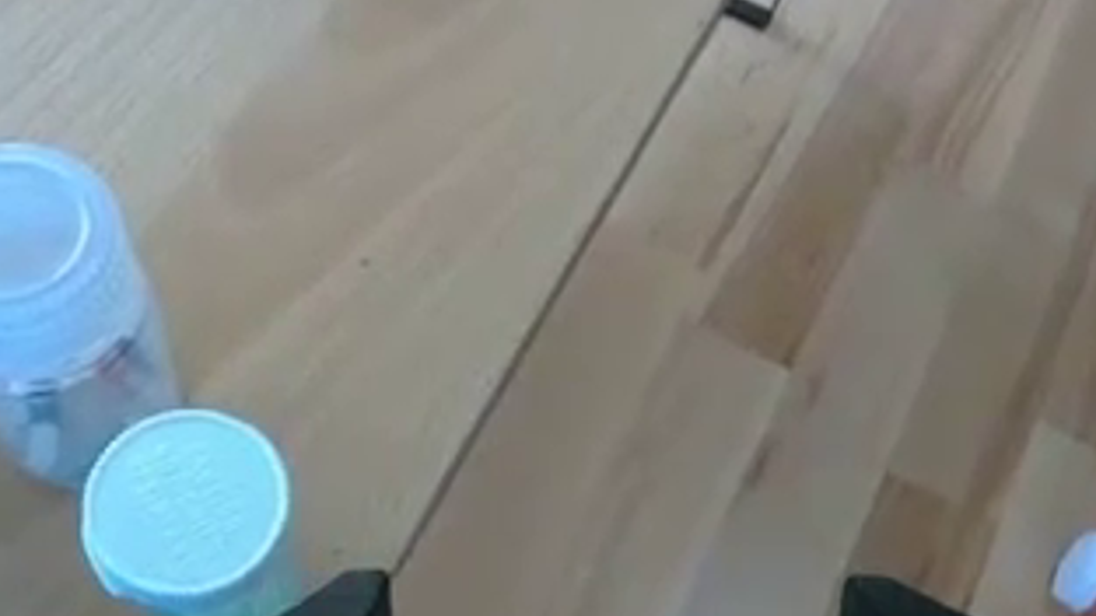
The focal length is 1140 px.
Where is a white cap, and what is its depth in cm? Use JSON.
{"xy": [187, 495], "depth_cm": 14.7}
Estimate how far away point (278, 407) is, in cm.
22.0
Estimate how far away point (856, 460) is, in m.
0.398
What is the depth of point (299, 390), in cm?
22.2
